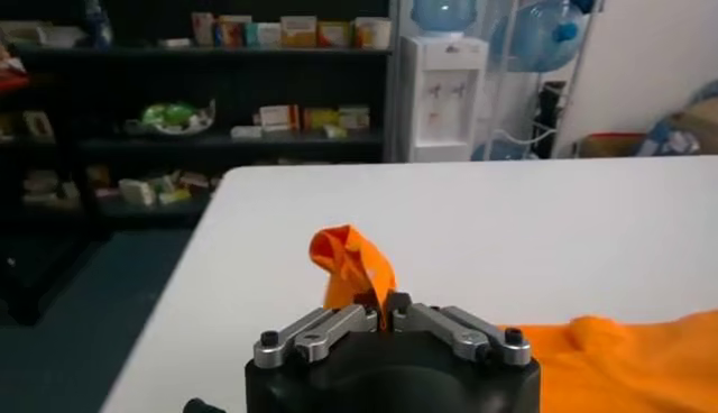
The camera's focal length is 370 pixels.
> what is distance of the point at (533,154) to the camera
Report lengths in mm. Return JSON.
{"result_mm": 1918}
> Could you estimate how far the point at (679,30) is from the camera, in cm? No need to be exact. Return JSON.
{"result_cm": 185}
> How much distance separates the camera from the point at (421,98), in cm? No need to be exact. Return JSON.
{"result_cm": 152}
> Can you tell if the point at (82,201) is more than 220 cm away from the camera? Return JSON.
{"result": false}
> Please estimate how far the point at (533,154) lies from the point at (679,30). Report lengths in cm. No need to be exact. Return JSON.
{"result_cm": 94}
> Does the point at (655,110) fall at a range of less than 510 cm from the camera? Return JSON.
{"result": true}
